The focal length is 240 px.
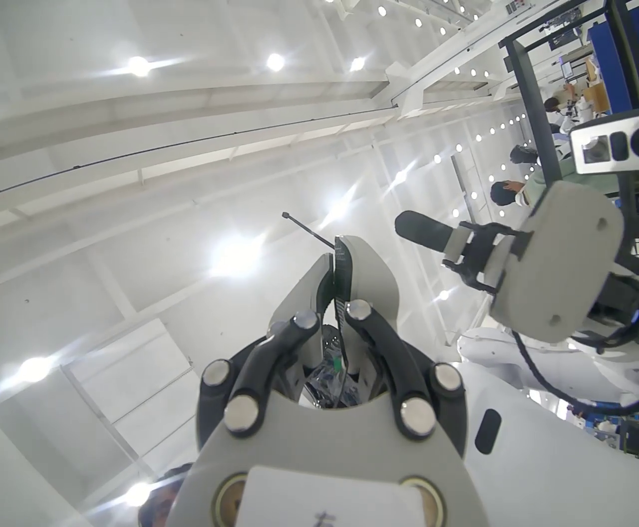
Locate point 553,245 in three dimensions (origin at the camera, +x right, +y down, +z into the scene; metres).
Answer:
(0.140, -0.003, 0.147)

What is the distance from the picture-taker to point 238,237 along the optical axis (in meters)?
5.72

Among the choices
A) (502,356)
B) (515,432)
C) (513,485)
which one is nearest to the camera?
(513,485)

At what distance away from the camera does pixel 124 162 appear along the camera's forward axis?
4.45 meters

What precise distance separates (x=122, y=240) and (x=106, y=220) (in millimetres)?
544

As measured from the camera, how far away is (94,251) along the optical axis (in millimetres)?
4719

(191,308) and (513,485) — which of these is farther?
(191,308)

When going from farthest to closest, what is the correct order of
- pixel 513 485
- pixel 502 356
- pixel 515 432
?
pixel 502 356 → pixel 515 432 → pixel 513 485

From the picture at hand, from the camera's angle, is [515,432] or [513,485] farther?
[515,432]

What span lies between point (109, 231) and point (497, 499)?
6804 millimetres

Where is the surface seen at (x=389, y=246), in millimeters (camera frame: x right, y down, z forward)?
(1488, -100, 5890)

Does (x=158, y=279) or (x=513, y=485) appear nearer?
(x=513, y=485)

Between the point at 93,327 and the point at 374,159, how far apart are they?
764.5 centimetres

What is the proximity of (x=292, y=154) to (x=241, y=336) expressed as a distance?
15.351 feet

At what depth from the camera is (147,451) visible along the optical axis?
4.98 meters

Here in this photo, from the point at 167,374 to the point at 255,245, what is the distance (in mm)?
3597

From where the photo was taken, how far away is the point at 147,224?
5.11 m

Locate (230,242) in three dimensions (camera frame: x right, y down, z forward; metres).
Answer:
(-2.376, -0.206, 5.659)

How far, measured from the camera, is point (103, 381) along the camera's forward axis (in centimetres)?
470.0

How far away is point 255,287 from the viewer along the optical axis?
570.8 centimetres

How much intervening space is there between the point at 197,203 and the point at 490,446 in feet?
20.58

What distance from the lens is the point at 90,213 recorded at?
4704 mm

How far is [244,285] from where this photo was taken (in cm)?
564.3
